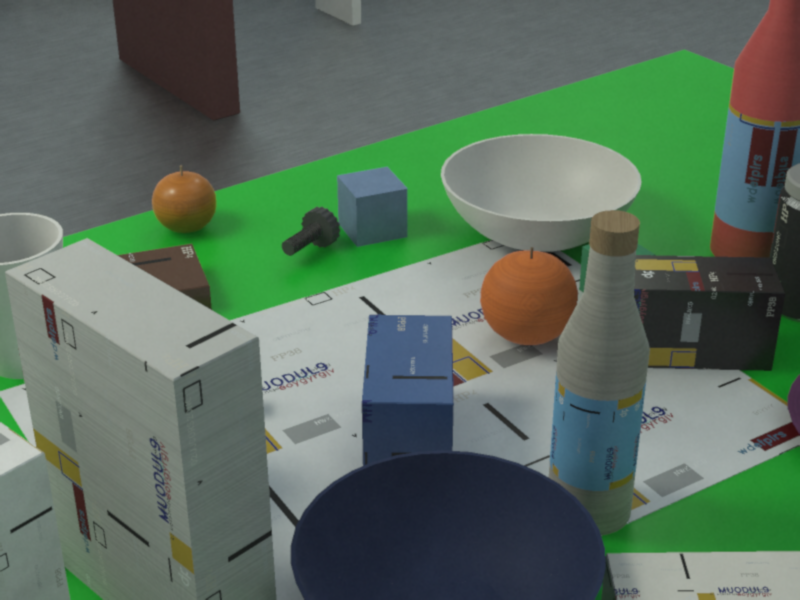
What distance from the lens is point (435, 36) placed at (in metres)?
3.766

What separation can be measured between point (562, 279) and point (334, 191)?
36.7 centimetres

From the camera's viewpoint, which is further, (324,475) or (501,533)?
(324,475)

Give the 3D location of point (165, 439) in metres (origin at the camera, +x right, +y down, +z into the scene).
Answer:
(-0.127, 0.076, 0.715)

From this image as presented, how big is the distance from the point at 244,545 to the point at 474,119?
0.863 meters

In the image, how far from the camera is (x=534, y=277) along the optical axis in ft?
3.557

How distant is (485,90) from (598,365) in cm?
263.9

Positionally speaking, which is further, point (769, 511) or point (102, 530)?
point (769, 511)

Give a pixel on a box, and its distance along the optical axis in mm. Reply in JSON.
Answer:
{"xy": [709, 311], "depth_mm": 1066}

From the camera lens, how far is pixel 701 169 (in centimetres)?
142.7

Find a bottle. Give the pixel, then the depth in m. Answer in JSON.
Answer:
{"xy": [602, 379], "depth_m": 0.851}

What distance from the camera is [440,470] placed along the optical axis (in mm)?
902

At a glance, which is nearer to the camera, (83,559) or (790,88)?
(83,559)

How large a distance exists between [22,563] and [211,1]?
2.518 m

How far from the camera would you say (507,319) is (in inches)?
42.92

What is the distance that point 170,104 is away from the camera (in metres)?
3.342

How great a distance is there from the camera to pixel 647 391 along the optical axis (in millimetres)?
1068

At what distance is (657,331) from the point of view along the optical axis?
1077 mm

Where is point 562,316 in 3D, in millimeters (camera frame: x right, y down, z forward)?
(134, 14, 1092)
